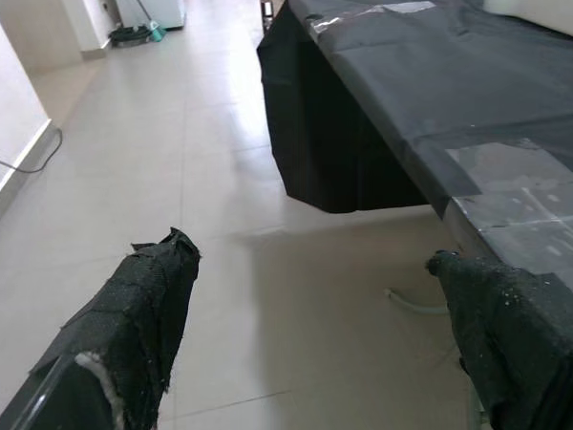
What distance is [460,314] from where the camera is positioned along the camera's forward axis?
89 millimetres

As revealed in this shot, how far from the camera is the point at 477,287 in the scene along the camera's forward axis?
0.08m

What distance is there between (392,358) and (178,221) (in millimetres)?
822

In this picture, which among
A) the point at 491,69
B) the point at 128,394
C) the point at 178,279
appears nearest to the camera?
the point at 128,394

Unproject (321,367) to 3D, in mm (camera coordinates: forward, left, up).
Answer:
(882, -79, -344)

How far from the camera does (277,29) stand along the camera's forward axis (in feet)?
2.37

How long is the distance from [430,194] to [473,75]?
6.51 inches

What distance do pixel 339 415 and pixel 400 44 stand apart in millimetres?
711

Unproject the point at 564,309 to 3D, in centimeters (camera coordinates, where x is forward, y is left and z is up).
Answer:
(6.6, -4.8, -1.6)

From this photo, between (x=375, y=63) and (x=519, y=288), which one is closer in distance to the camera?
(x=519, y=288)

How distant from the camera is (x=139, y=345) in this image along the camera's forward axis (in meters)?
0.07

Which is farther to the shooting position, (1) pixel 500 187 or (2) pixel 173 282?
(1) pixel 500 187

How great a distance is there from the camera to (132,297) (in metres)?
0.07

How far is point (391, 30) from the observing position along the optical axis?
45.5 centimetres

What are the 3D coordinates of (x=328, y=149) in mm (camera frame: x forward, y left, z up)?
(828, -89, 139)

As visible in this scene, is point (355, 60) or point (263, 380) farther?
point (263, 380)

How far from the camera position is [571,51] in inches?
14.14

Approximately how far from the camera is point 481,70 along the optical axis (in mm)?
338

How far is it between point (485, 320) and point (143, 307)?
66 millimetres

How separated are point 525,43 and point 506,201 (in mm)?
284

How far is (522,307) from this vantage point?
0.07 m

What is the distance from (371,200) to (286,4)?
1.457 ft

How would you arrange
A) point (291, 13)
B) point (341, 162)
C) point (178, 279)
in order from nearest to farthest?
point (178, 279) → point (291, 13) → point (341, 162)
